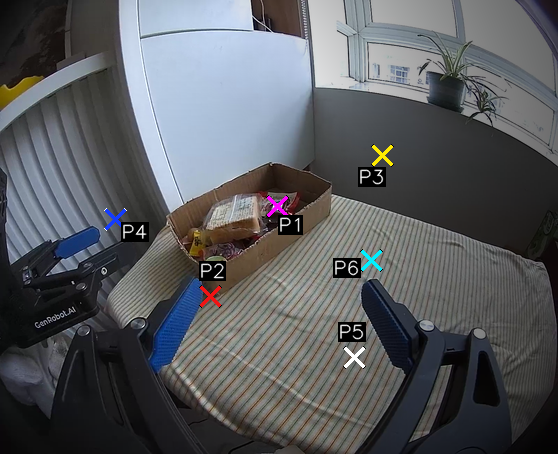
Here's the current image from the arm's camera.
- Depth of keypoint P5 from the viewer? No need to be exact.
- 197 millimeters
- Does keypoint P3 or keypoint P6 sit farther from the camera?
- Keypoint P3
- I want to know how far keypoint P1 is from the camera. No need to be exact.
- 342 millimeters
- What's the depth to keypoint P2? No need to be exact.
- 280 millimeters
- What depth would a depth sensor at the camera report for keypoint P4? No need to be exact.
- 398 millimeters
